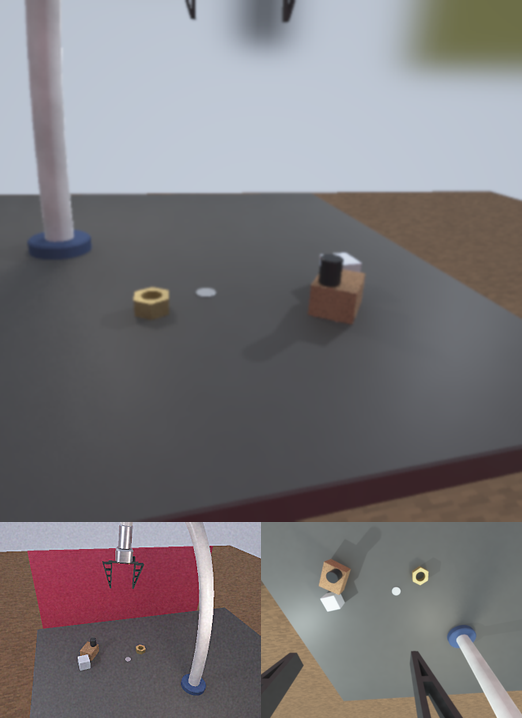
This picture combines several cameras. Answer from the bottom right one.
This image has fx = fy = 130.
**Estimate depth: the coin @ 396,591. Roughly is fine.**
383 millimetres

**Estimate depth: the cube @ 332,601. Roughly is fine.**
364 millimetres

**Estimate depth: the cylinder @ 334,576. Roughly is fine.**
295 millimetres

